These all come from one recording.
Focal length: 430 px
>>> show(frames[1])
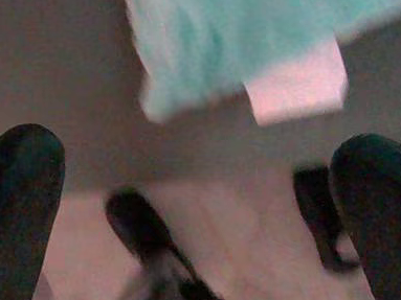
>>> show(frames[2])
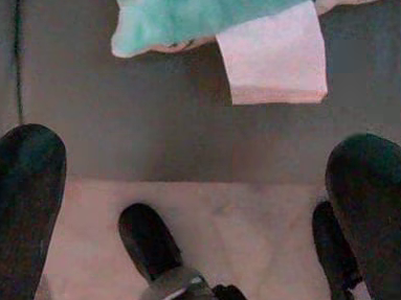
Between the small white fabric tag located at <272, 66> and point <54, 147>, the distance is 11.7 cm.
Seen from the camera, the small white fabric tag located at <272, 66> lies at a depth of 18.4 cm.
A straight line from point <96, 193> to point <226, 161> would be 44.7 cm long.
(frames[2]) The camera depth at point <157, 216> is 67.2 cm.
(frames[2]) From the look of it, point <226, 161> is 25.9 cm from the camera.
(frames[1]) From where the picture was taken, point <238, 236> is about 75.5 cm away.
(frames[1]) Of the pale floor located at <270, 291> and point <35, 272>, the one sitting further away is the pale floor located at <270, 291>.
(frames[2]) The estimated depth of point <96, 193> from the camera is 66.4 cm.
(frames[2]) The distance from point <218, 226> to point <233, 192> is 5.8 cm.
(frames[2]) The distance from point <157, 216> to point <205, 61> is 49.0 cm.
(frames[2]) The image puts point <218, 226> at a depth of 69.1 cm.
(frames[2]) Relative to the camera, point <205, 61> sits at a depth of 21.0 cm.
